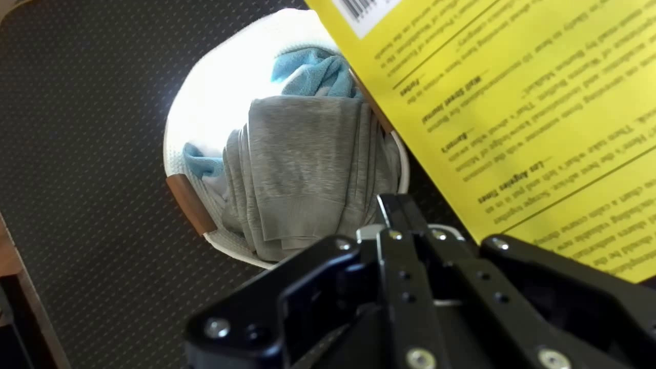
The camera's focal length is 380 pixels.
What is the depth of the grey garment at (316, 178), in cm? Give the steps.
True size ≈ 27.1 cm
Opposite edges: (228, 177), (397, 179)
Apparent size = √((397 - 228)² + (179 - 177)²) = 169 px
Depth = focal length · true size / apparent size = 380 · 27.1 / 169 = 60.9 cm
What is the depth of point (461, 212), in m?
0.153
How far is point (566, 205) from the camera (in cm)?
13.5
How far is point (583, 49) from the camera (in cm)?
12.7
